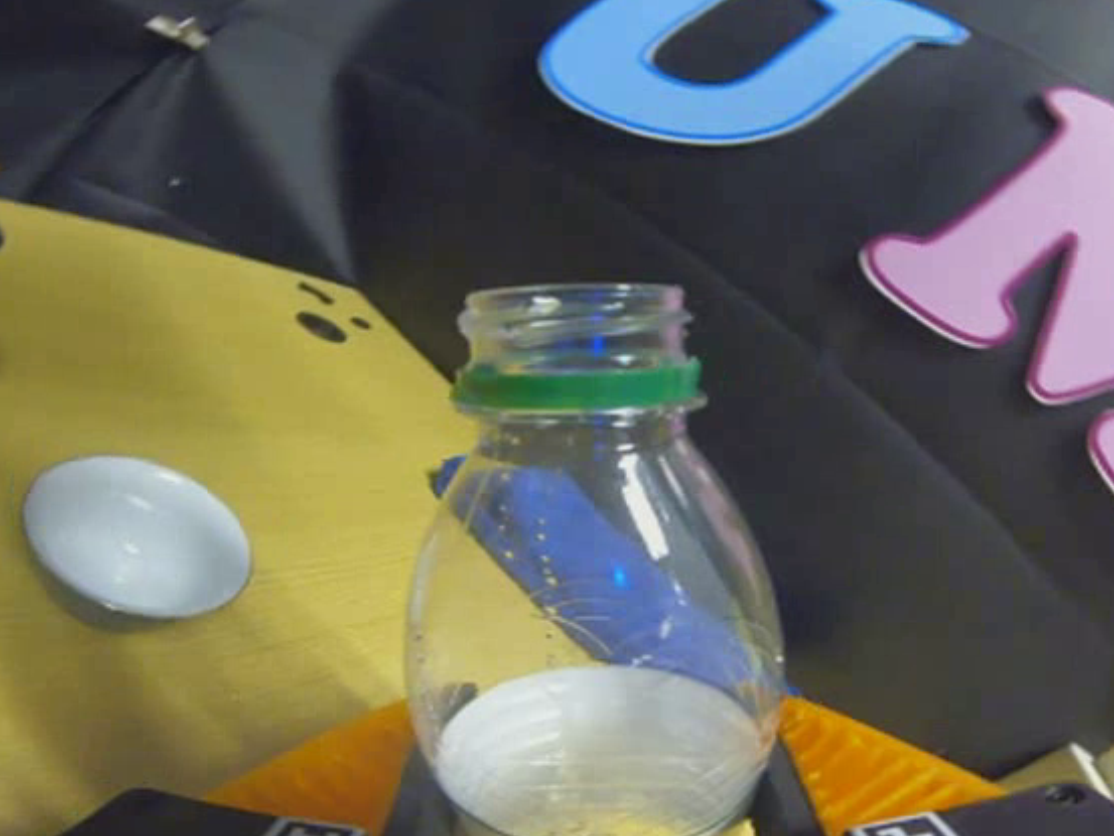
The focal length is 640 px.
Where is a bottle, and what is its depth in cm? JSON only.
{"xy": [589, 609], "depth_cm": 8.0}
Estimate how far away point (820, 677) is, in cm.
49.3
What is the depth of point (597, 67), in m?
0.43
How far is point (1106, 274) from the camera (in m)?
0.33
